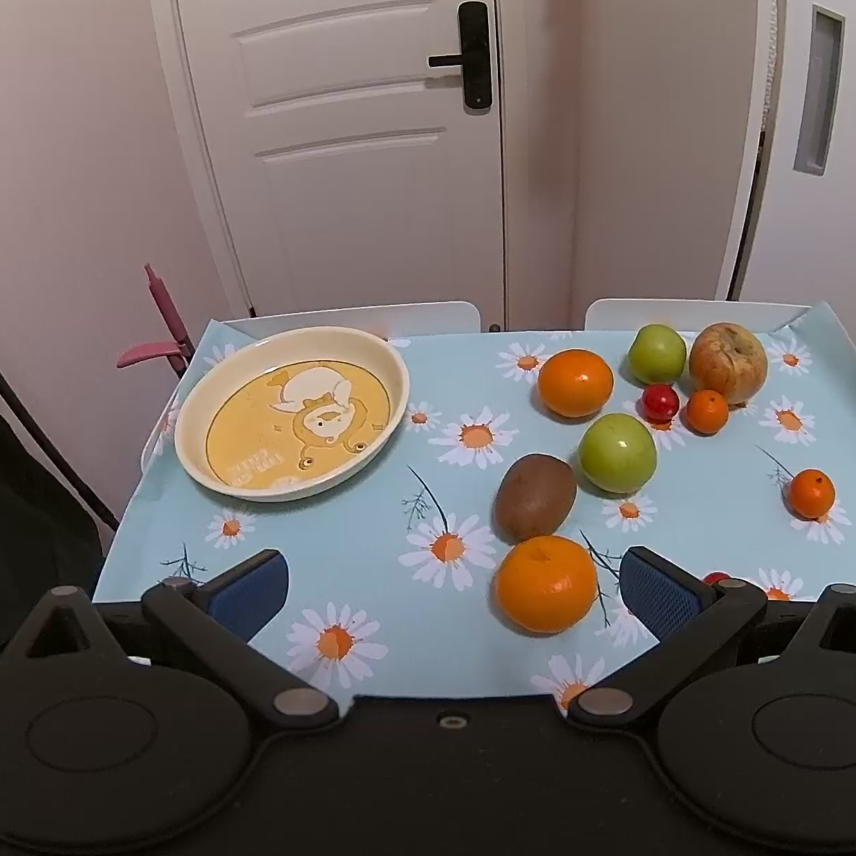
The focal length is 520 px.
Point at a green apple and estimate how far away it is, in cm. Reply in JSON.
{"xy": [616, 448], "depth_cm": 33.1}
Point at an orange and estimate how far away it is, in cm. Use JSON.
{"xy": [547, 585], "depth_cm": 26.9}
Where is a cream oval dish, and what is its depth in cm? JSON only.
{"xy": [293, 414], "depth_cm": 42.8}
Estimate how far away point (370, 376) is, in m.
0.46
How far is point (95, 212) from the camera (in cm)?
77.6
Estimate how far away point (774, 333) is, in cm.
48.1
